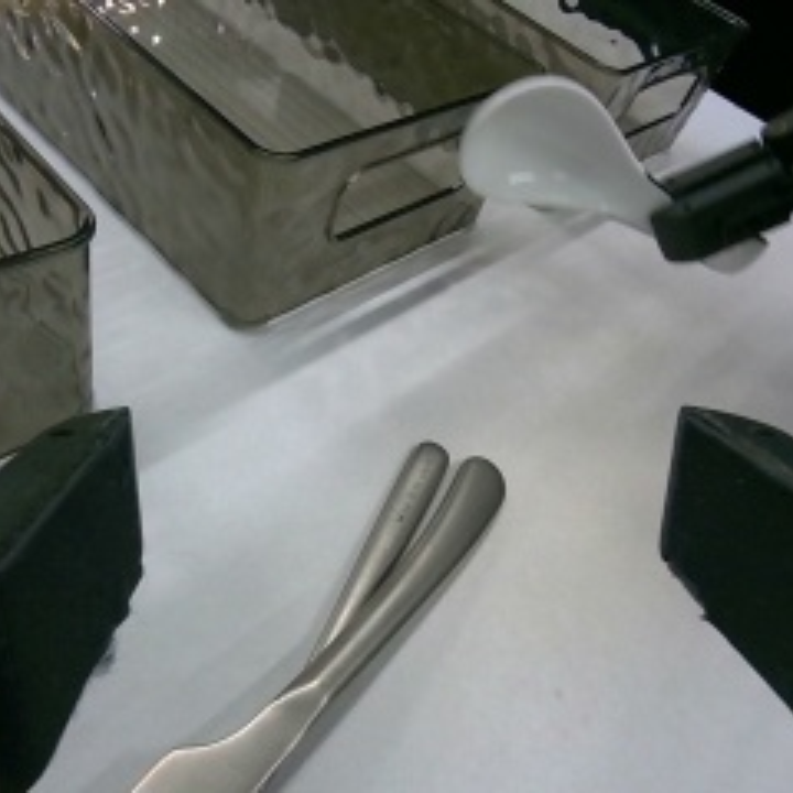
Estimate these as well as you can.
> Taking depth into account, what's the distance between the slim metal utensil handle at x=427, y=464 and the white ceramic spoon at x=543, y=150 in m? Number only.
0.113
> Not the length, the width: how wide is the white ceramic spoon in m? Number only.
0.038
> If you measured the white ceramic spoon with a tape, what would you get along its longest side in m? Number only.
0.058
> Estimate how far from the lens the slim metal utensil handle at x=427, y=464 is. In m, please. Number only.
0.247
